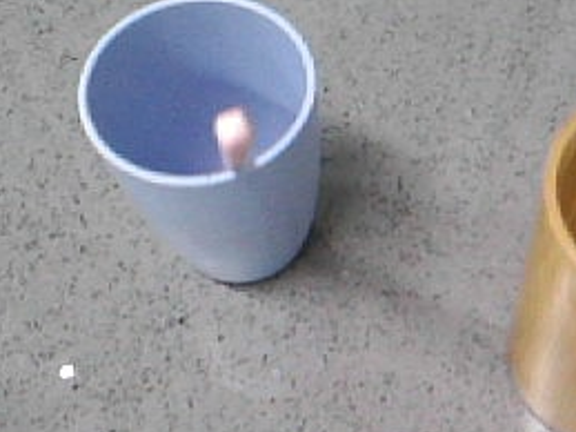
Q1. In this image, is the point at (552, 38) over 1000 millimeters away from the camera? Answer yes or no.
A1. no

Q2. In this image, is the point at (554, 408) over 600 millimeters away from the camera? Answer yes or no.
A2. no

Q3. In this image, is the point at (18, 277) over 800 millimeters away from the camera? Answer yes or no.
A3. no

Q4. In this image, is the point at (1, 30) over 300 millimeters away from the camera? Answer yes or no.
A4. yes

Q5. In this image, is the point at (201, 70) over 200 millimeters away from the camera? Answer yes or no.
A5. yes

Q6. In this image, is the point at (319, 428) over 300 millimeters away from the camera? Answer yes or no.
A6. yes

